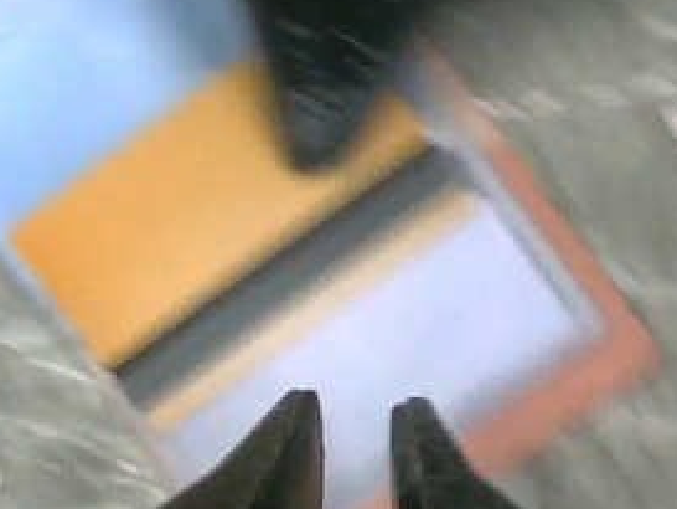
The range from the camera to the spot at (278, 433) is 126 mm.
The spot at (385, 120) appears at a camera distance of 209 mm.
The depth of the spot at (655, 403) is 209 mm.
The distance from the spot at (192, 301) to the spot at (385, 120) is 57 mm.
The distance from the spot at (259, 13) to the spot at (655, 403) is 117 mm.
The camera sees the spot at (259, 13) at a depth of 179 mm.
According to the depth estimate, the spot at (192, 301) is 213 mm from the camera.
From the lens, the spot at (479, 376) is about 211 mm away.
